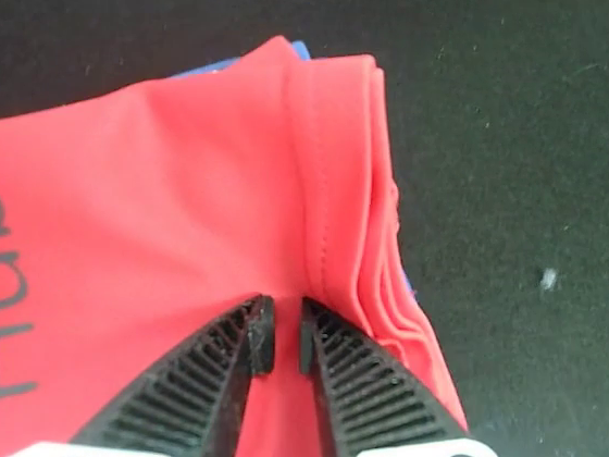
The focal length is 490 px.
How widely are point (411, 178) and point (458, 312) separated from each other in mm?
54

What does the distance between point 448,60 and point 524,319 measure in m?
0.114

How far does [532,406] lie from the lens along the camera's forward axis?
6.73 inches

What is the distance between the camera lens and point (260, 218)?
0.146 m

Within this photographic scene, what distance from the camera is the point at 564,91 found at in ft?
0.716

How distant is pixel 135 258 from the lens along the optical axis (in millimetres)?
140

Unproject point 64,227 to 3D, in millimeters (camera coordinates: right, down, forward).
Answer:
(-67, 0, 138)

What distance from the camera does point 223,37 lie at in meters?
0.199

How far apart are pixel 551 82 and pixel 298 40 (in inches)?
4.46

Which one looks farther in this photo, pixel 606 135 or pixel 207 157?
pixel 606 135

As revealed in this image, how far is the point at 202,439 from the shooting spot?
87 millimetres

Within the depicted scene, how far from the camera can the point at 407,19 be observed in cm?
21.9

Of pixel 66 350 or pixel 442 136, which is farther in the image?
pixel 442 136

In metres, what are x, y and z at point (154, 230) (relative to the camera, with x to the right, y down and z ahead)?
(-0.043, 0.000, 0.142)

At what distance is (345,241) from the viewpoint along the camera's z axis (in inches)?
5.41

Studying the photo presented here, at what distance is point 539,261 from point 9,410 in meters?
0.185

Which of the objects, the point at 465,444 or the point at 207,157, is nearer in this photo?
the point at 465,444
